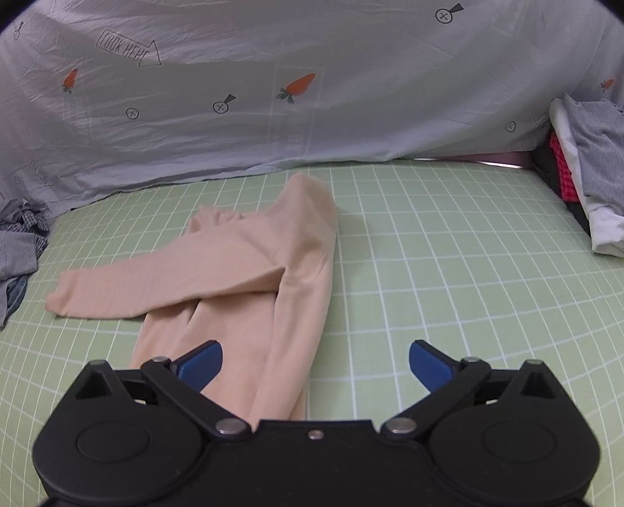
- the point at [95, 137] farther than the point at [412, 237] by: 75 mm
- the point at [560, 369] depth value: 212 mm
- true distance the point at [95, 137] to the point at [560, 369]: 849 mm
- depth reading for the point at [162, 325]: 271 mm
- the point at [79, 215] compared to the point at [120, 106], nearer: The point at [120, 106]
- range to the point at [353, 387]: 232 mm
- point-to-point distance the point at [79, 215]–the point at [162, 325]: 470 mm
